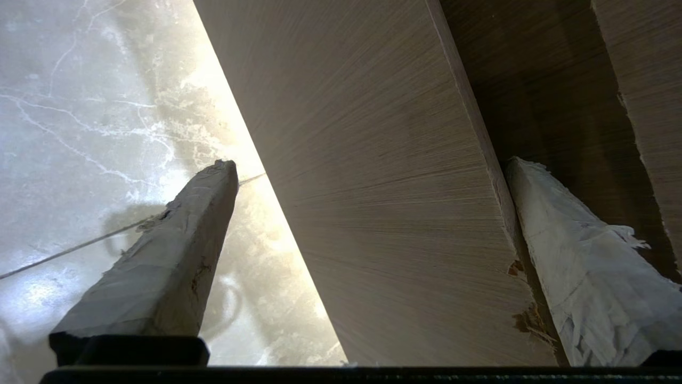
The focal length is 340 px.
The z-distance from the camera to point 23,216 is 418mm.
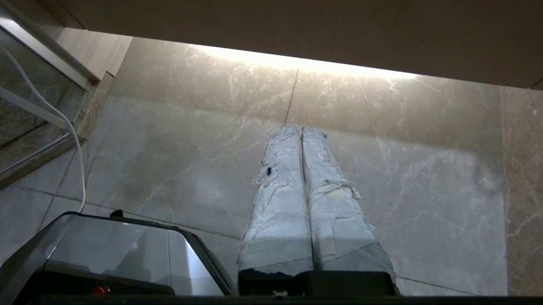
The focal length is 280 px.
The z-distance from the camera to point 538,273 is 556mm.
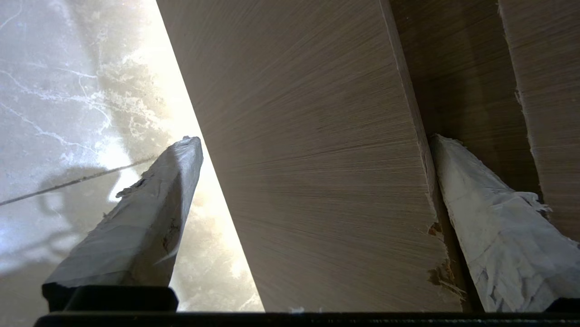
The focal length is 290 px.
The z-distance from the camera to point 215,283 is 520mm.
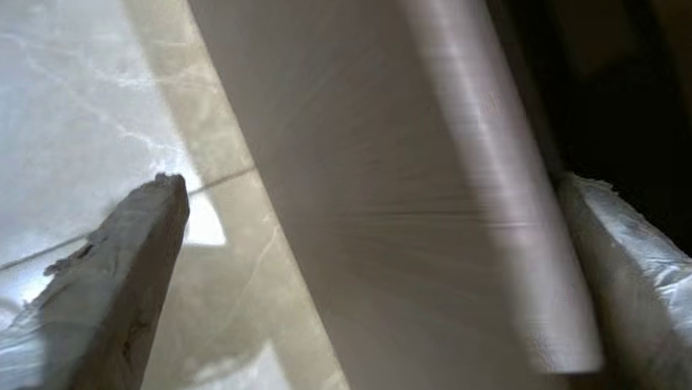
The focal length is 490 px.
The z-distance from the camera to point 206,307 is 502mm.
